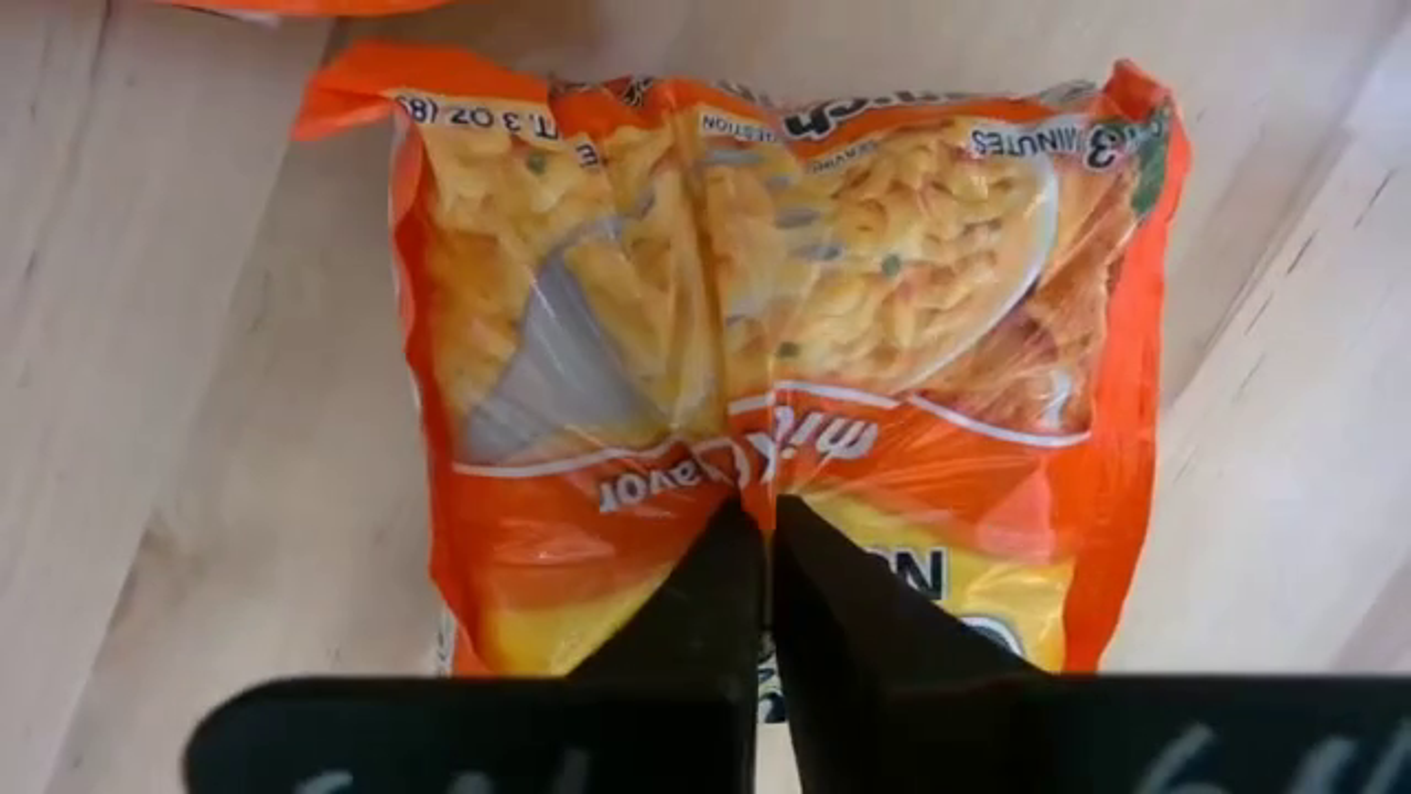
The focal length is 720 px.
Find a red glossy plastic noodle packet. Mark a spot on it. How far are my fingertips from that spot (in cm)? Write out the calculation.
Where the fingertips would meet: at (771, 523), depth ≈ 10.9 cm
Red glossy plastic noodle packet: at (761, 298), depth ≈ 9.6 cm
Forward = object depth - fingertip depth = 9.6 - 10.9 = -1.3 cm
Right of the fingertips ≈ -0.3 cm
Down from the fingertips ≈ -3.2 cm
Distance = sqrt(forward^2 + right^2 + down^2) = sqrt((-1.3)^2 + (-0.3)^2 + (-3.2)^2) = 3.5 cm
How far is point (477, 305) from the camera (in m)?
0.093
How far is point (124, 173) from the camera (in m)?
0.096
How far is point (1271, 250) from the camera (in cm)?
14.9
